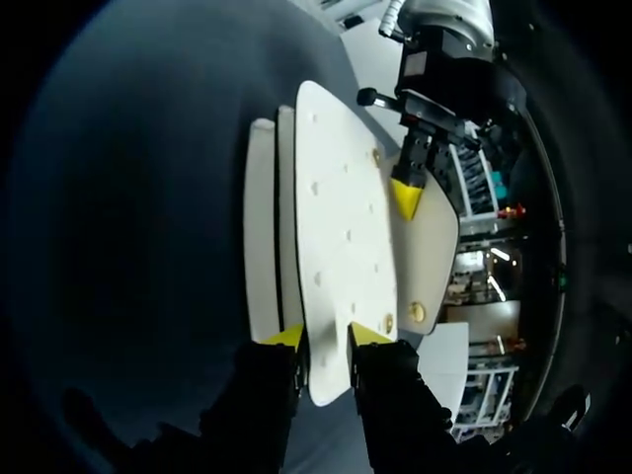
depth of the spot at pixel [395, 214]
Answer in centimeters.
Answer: 20.6 centimeters
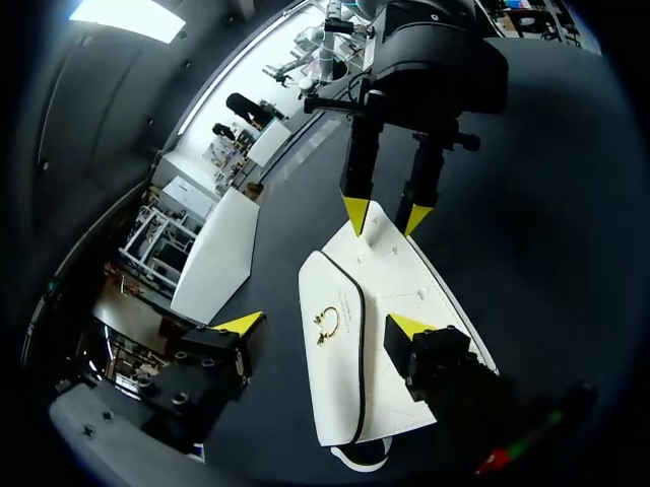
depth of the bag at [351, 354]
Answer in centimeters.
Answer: 13.9 centimeters
